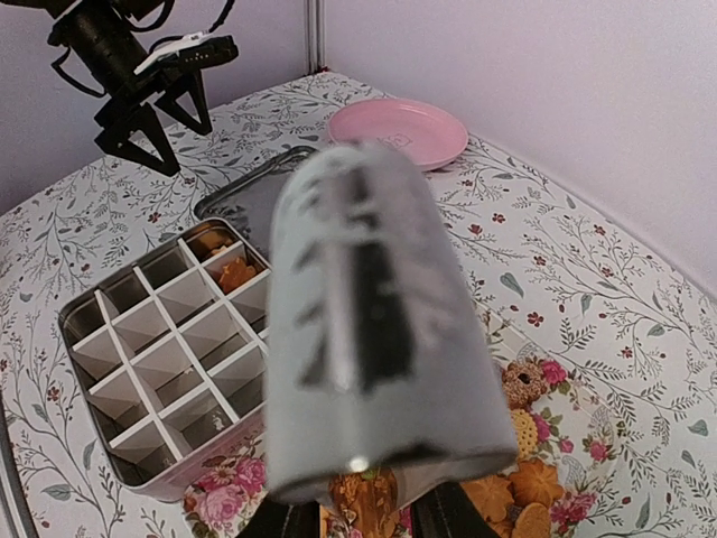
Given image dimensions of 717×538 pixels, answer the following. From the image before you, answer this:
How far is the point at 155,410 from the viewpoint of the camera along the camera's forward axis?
21.8 centimetres

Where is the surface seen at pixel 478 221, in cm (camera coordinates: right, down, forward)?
(13.7, -5.2, 42.3)

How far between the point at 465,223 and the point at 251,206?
24.6 centimetres

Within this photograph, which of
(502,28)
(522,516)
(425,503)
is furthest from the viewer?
(502,28)

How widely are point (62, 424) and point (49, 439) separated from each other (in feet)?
0.065

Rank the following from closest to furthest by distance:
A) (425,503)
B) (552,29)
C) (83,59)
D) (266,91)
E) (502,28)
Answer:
(425,503), (83,59), (552,29), (502,28), (266,91)

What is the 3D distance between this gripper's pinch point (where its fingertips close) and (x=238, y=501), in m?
0.192

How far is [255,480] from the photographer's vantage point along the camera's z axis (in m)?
0.234

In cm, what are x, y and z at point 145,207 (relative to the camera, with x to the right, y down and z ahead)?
(-27.2, -7.4, 42.8)

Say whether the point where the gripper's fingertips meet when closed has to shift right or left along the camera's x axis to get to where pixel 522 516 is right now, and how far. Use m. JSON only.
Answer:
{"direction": "right", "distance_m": 0.107}

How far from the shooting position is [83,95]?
18.41 inches

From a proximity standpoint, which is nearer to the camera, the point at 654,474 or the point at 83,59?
the point at 654,474

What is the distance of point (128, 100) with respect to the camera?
0.282 m

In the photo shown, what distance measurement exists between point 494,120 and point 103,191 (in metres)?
0.592

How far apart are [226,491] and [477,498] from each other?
0.567 ft

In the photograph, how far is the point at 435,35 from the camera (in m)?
0.528

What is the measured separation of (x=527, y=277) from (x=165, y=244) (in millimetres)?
353

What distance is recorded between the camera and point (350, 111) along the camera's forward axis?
1.802ft

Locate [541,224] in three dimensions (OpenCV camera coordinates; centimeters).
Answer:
(22.1, -5.1, 42.6)

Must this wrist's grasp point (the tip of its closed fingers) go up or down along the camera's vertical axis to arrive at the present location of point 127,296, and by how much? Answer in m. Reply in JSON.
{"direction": "up", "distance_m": 0.025}

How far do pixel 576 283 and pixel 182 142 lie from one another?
578 millimetres

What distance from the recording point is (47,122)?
0.453 metres

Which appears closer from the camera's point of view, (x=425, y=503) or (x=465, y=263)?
(x=425, y=503)

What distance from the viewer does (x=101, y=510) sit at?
20.3cm

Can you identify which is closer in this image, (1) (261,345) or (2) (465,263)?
(1) (261,345)

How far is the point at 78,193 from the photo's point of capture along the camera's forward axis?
0.452 metres

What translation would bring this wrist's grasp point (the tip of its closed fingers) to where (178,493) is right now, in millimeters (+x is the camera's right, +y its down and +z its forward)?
(-126, 104, 117)
